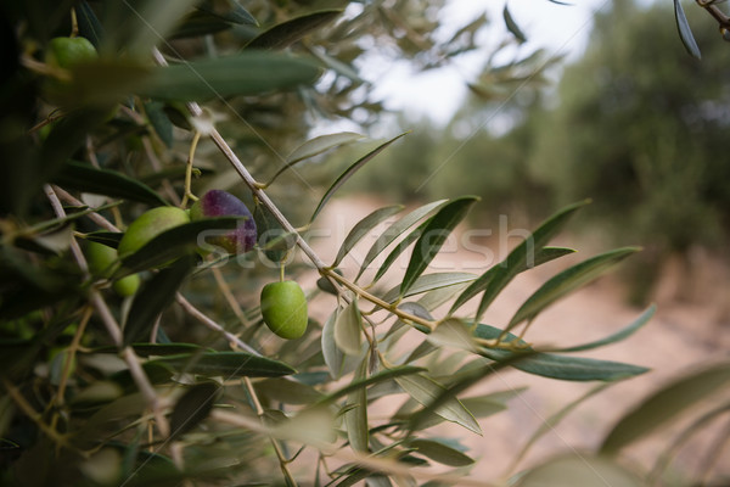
Hey, how wide's the purple olive seen at 226,210? Roughly is fine.
Answer:
18 mm.
Give the depth of the purple olive seen at 226,210 relative to the camera. Roughly is fine.
Answer:
173 mm.
Guess how far the narrow green leaf seen at 228,76 is from the lens. Roughly is fine.
Answer:
123 mm.
Guess the length of the green olive seen at 150,228. Roughly is fine.
Answer:
24 mm.
